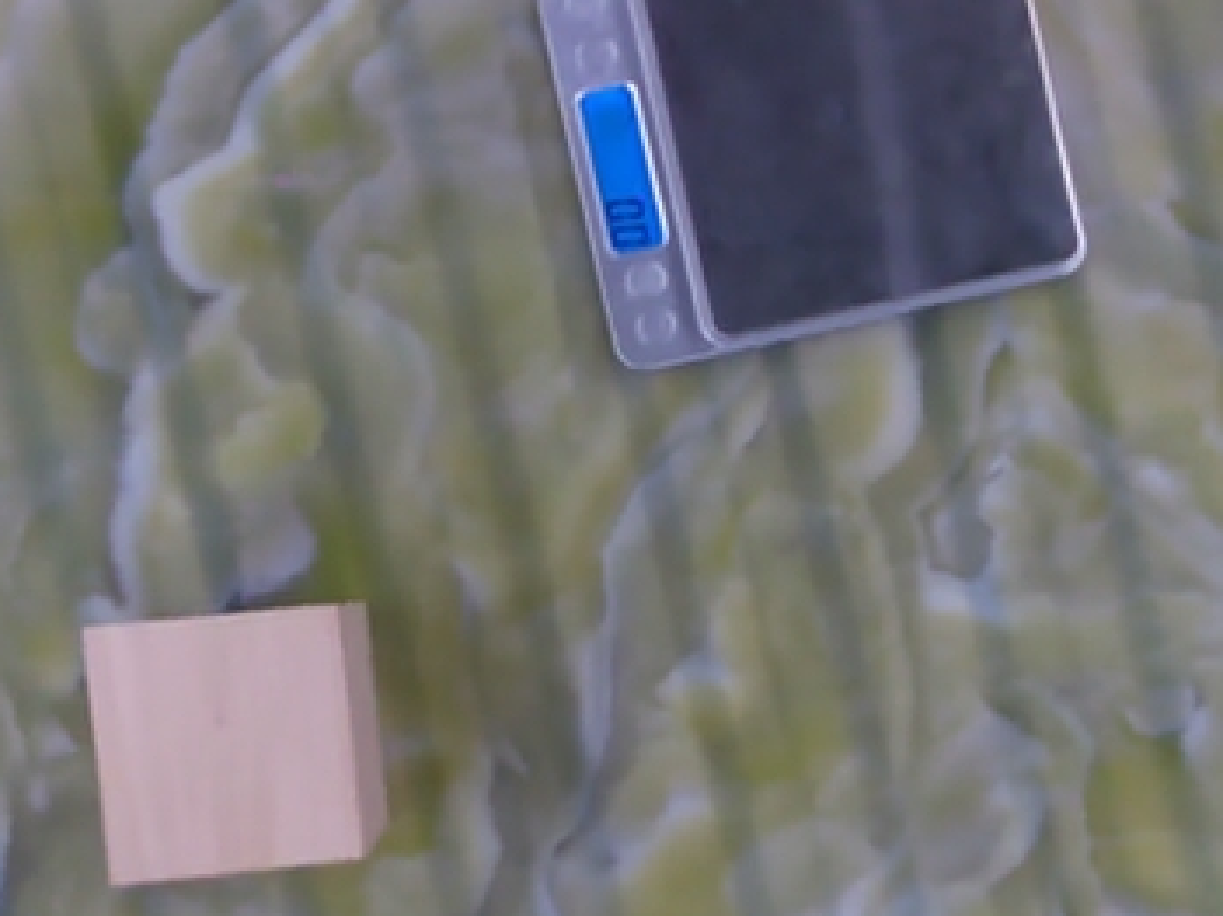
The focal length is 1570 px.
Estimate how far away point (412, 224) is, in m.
0.425
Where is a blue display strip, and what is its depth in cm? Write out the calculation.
Pixel: (611, 106)
Edges: (604, 88), (640, 248)
Size in pixels = √((640 - 604)² + (248 - 88)²) = 164 px
Physical size ≈ 4.3 cm
Depth = focal length × physical size / size in pixels = 1570 × 4.3 / 164 = 41.2 cm
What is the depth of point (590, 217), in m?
0.416
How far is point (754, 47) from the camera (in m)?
0.413
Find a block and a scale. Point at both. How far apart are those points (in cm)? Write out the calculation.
Block: at (231, 694), depth ≈ 36.7 cm
Scale: at (810, 116), depth ≈ 41.3 cm
Offset in the image plane ≈ 20.6 cm
Depth offset = 41.3 - 36.7 = 4.6 cm
Straight-line distance = √(offset in the image plane² + depth offset²) = √(20.6² + 4.6²) = 21.1 cm
